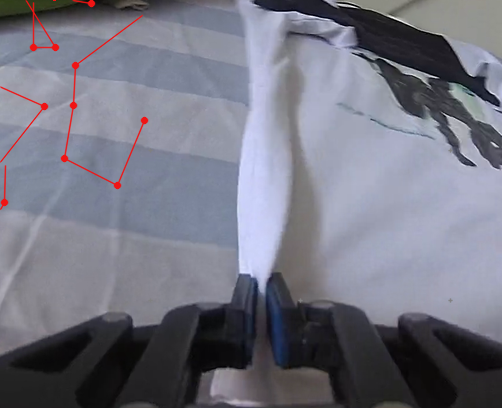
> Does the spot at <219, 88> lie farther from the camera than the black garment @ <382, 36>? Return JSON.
{"value": false}
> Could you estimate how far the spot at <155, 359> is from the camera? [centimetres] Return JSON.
{"value_cm": 7.5}
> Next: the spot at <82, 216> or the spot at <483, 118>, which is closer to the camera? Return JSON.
{"value": "spot at <82, 216>"}
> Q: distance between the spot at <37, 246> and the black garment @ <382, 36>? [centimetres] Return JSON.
{"value_cm": 43.0}
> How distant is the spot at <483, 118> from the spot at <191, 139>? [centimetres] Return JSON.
{"value_cm": 31.6}
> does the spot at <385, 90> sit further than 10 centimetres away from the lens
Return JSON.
{"value": true}
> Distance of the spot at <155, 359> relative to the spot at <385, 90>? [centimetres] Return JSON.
{"value_cm": 34.4}
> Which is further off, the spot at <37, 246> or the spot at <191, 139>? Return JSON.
{"value": "spot at <191, 139>"}
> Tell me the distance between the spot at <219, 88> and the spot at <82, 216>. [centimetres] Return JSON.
{"value_cm": 15.4}
